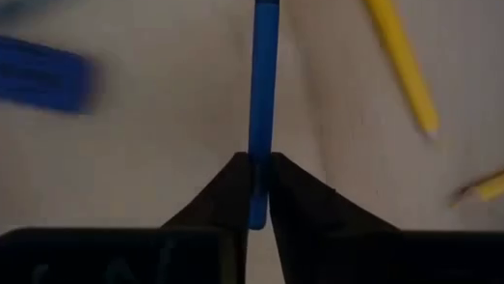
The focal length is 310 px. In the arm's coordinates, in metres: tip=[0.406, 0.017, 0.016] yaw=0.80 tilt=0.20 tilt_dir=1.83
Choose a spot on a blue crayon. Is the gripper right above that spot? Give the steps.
Blue crayon: pixel (257, 150)
Where the gripper would land: (254, 153)
Error right in the image ≈ -0.004 m
Error up in the image ≈ 0.010 m
Image right, in the arm's axes = (cos(yaw), sin(yaw)) = (cos(0.80), sin(0.80)) = (0.697, 0.717)
Image up, in the arm's axes = (-sin(yaw), cos(yaw)) = (-0.717, 0.697)
Move = error right × image right + error up × image up = -0.004 × (0.697, 0.717) + 0.010 × (-0.717, 0.697) = (-0.010, 0.004) m
New position = tip + move = (0.406, 0.017) + (-0.010, 0.004) = (0.396, 0.021) m
Distance to move = √((-0.010)² + 0.004²) = 0.011 m
Lined up (within 0.02 m)? 0.011 < 0.02, so yes
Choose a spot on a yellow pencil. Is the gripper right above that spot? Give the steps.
Yellow pencil: pixel (418, 97)
Where the gripper would land: (254, 153)
Error right in the image ≈ 0.070 m
Error up in the image ≈ 0.022 m
Image right, in the arm's axes = (cos(yaw), sin(yaw)) = (cos(0.80), sin(0.80)) = (0.697, 0.717)
Image up, in the arm's axes = (-sin(yaw), cos(yaw)) = (-0.717, 0.697)
Move = error right × image right + error up × image up = 0.070 × (0.697, 0.717) + 0.022 × (-0.717, 0.697) = (0.033, 0.066) m
New position = tip + move = (0.406, 0.017) + (0.033, 0.066) = (0.439, 0.083) m
Distance to move = √(0.033² + 0.066²) = 0.074 m
Lined up (within 0.02 m)? 0.074 ≥ 0.02, so no
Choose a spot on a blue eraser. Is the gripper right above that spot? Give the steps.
Blue eraser: pixel (5, 69)
Where the gripper would land: (254, 153)
Error right in the image ≈ -0.084 m
Error up in the image ≈ 0.035 m
Image right, in the arm's axes = (cos(yaw), sin(yaw)) = (cos(0.80), sin(0.80)) = (0.697, 0.717)
Image up, in the arm's axes = (-sin(yaw), cos(yaw)) = (-0.717, 0.697)
Move = error right × image right + error up × image up = -0.084 × (0.697, 0.717) + 0.035 × (-0.717, 0.697) = (-0.084, -0.036) m
New position = tip + move = (0.406, 0.017) + (-0.084, -0.036) = (0.322, -0.019) m
Distance to move = √((-0.084)² + (-0.036)²) = 0.091 m
Lined up (within 0.02 m)? 0.091 ≥ 0.02, so no
